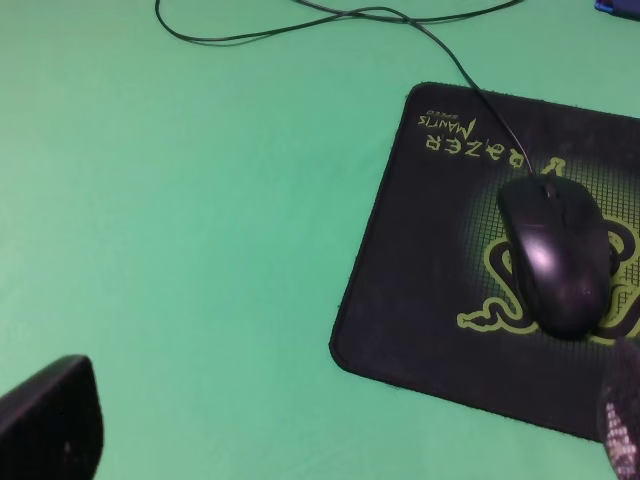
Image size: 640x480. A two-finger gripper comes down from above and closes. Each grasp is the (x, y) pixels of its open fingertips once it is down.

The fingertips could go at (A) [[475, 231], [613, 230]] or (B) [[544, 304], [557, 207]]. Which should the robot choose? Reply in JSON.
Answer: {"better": "A", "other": "too_narrow"}

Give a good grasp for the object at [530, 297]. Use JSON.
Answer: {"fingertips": [[487, 256], [614, 248]]}

